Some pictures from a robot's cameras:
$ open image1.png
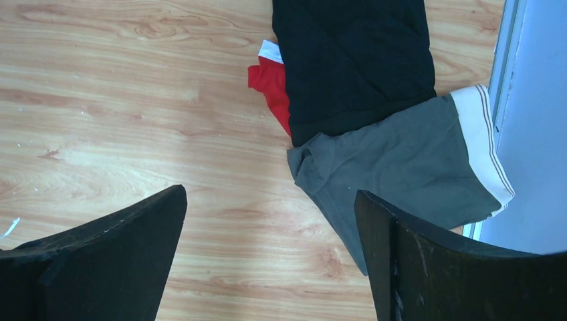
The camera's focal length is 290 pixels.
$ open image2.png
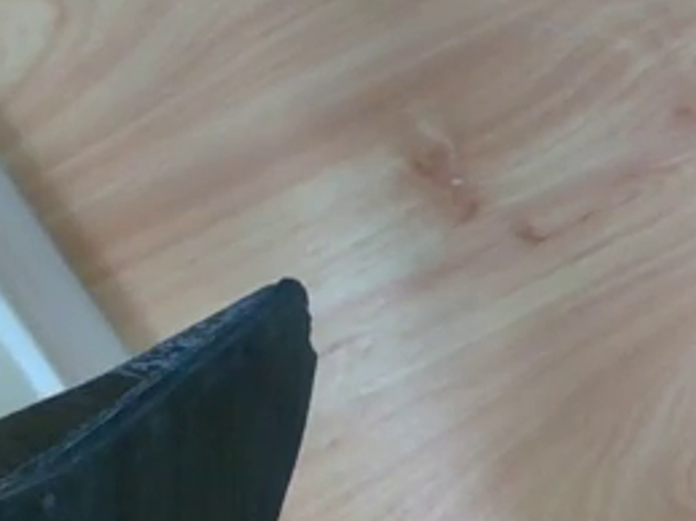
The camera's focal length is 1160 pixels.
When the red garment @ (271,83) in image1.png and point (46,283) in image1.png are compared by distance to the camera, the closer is point (46,283) in image1.png.
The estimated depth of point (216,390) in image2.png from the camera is 12 cm.
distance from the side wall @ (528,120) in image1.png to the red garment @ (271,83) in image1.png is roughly 30 cm
